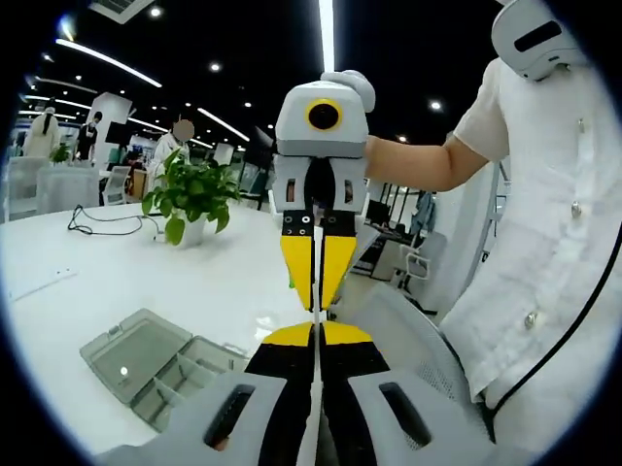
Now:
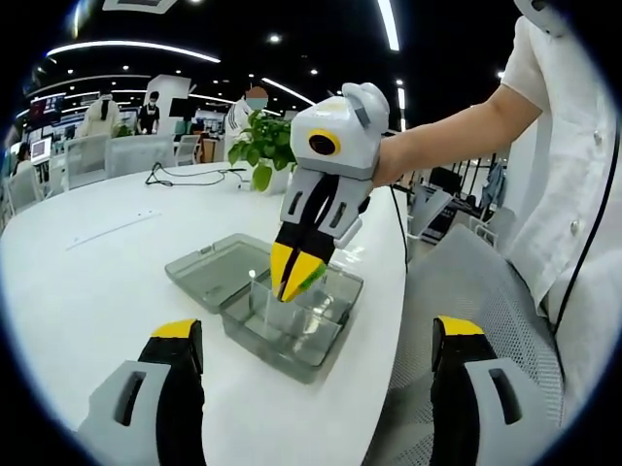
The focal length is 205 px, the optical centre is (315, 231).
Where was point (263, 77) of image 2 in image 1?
[199, 107]
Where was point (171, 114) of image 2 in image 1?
[107, 139]
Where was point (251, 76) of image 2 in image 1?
[187, 105]
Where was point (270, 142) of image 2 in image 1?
[183, 191]
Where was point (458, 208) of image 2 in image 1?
[387, 238]
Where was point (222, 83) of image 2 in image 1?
[160, 110]
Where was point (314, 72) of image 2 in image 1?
[248, 105]
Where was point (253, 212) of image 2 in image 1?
[164, 272]
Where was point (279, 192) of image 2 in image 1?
[195, 244]
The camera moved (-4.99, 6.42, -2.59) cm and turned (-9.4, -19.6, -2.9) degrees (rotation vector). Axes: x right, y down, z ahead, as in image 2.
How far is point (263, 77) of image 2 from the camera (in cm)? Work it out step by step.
Match in image 1: (199, 107)
Lens distortion: too large to triangulate
Depth by eye ≈ 380.4 cm
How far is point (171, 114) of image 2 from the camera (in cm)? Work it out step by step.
Match in image 1: (107, 139)
Lens distortion: too large to triangulate
Depth by eye ≈ 242.8 cm
